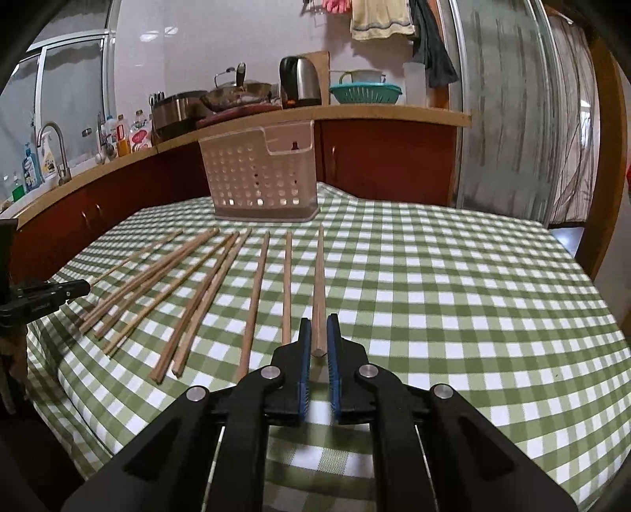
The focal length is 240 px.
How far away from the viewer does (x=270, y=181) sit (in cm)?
32.6

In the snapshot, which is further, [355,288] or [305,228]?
[305,228]

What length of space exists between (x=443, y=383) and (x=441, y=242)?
0.197m

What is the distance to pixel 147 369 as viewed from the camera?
14.8 centimetres

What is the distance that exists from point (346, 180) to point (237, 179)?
0.403 metres

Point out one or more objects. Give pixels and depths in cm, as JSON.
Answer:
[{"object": "cream perforated plastic basket", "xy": [262, 178], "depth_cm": 32.4}]

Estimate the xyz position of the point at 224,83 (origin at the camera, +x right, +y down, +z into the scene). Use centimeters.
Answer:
(-37.2, -73.0, 70.8)

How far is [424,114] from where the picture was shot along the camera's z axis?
47.3 cm

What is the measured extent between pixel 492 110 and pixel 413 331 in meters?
1.528

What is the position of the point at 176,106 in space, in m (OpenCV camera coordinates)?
(-0.638, -0.723, 0.783)

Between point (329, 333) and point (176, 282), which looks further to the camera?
point (176, 282)

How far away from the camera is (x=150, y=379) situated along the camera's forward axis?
0.140 metres

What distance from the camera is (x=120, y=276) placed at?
266 mm

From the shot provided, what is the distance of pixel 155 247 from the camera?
0.334 m

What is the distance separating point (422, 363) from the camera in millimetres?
145

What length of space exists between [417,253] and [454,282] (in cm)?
6.2

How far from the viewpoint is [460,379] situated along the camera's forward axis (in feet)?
0.417

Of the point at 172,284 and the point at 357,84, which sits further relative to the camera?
the point at 357,84
